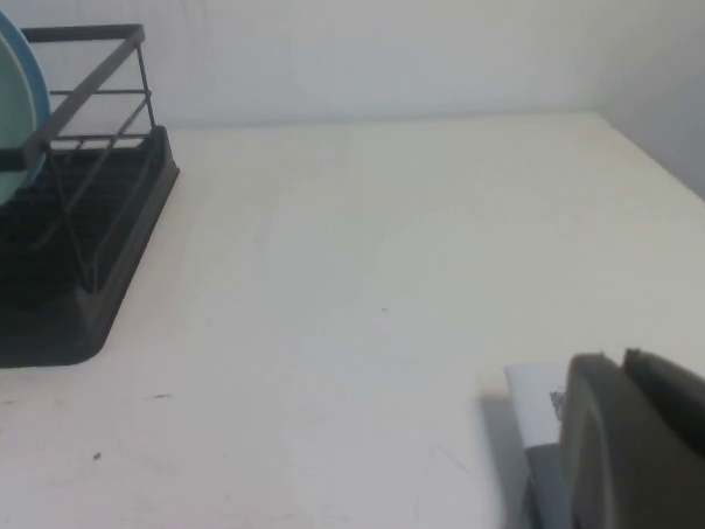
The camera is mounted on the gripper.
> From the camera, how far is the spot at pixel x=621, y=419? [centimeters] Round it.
roughly 9 cm
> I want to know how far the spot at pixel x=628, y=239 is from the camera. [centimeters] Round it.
roughly 52 cm
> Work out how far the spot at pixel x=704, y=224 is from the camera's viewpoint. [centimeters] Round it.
roughly 54 cm
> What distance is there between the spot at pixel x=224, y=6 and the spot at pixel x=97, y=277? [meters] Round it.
roughly 0.36 m
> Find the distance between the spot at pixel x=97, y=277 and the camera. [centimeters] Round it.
roughly 43 cm
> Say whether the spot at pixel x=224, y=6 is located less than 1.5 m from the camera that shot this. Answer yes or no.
yes
